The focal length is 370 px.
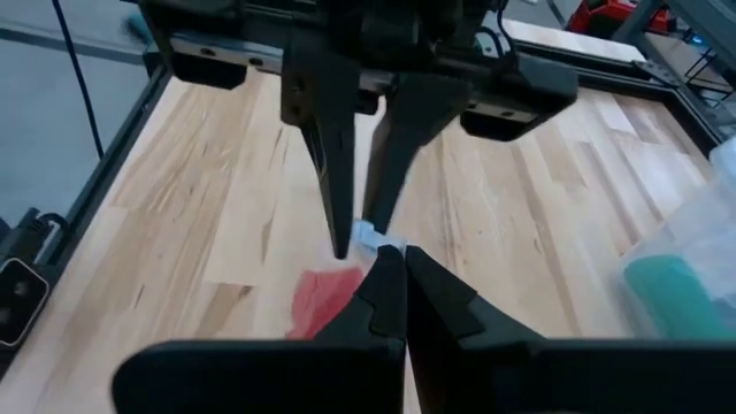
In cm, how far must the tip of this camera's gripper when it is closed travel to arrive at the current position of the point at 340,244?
4.1

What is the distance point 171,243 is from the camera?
29.7 centimetres

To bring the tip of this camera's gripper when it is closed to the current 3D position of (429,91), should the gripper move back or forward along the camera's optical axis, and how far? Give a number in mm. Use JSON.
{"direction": "forward", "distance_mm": 42}

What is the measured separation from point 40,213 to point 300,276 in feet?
0.61

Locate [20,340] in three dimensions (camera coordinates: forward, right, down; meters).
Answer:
(0.231, -0.217, 0.083)

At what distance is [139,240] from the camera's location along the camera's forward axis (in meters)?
0.29

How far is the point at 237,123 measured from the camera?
0.39m

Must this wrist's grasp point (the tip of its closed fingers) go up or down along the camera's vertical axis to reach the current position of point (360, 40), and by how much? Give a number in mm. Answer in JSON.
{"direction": "up", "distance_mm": 84}

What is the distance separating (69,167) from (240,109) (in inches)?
43.12

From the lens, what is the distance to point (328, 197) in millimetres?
145

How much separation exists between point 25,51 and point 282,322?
1.83 m

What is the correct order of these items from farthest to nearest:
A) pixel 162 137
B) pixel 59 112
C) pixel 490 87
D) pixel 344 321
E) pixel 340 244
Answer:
1. pixel 59 112
2. pixel 162 137
3. pixel 490 87
4. pixel 340 244
5. pixel 344 321

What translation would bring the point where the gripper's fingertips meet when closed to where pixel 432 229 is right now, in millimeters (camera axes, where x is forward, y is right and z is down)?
(248, 51, 2)

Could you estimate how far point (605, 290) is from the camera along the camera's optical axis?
0.35 m

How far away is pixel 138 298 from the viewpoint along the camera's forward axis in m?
0.27

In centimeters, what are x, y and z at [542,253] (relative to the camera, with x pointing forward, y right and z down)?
(36.5, 17.0, 4.5)

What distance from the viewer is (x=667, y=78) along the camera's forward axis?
0.62m

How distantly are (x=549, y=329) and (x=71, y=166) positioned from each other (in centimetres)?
139.6

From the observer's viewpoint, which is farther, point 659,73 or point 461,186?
point 659,73

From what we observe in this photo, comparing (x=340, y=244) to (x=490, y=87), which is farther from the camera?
(x=490, y=87)

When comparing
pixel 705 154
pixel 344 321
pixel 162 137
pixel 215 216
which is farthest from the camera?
pixel 705 154

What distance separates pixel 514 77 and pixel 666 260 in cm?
27.7

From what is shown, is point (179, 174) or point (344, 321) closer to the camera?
point (344, 321)

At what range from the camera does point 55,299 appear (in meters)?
0.26

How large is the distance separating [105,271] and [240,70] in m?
0.20

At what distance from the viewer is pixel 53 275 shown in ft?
0.85

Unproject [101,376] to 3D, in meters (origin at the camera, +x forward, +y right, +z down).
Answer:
(0.233, -0.168, 0.106)
